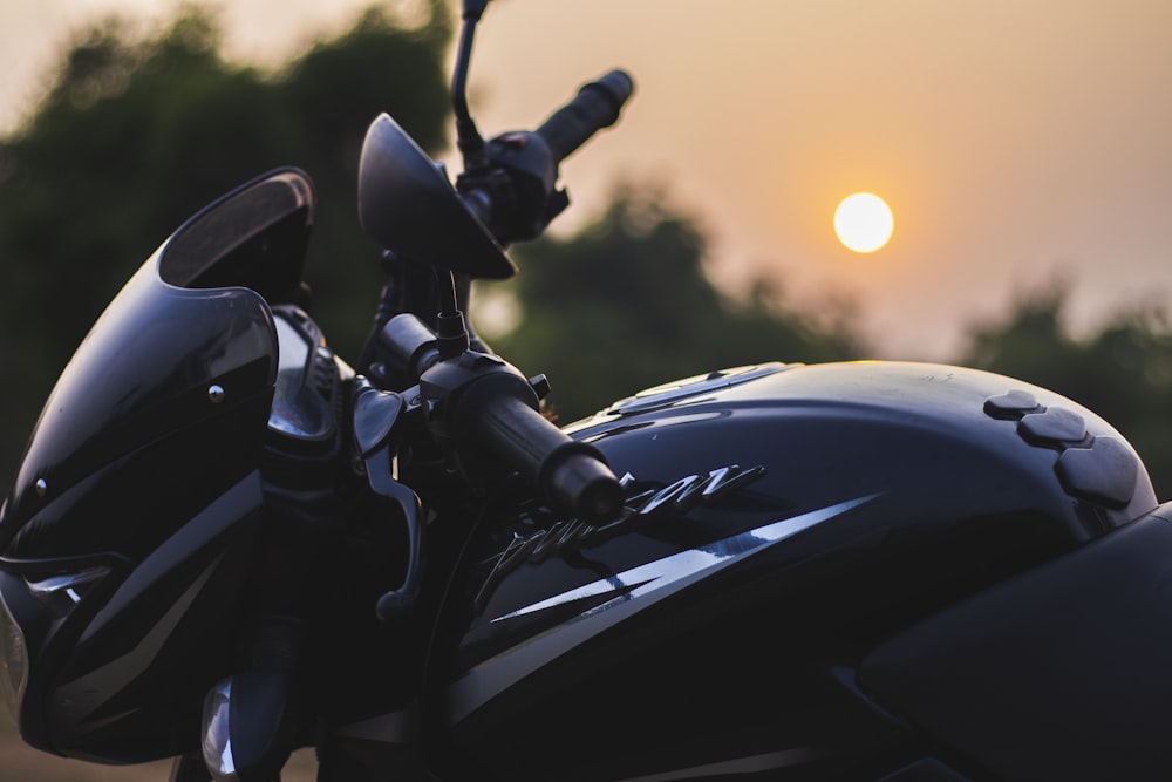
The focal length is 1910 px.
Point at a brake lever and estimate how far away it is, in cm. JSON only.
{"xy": [385, 483], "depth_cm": 118.2}
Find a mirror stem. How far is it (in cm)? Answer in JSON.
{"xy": [461, 96], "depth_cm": 128.6}
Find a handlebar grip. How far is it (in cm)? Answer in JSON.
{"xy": [547, 457], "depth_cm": 107.1}
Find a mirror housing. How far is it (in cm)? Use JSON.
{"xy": [421, 208], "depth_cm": 108.9}
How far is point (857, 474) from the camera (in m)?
1.146
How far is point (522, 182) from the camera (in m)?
1.524
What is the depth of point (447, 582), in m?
1.266
